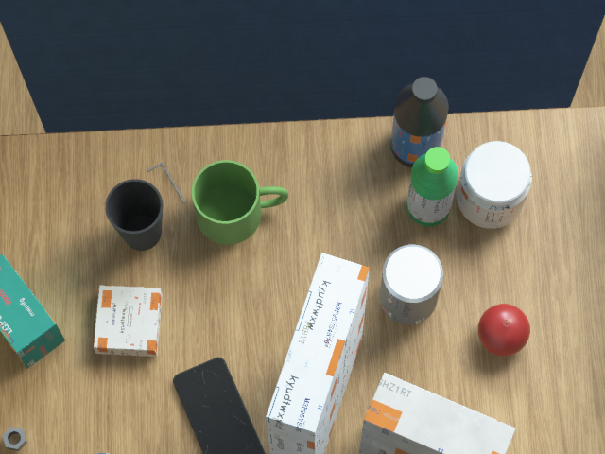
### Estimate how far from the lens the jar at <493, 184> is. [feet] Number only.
6.8

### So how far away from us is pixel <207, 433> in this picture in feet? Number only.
6.7

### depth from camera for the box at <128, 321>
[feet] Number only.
6.8

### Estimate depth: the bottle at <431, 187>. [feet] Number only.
6.6

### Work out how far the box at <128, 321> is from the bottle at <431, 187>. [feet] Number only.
1.4

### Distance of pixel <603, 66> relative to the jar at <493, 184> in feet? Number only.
3.8

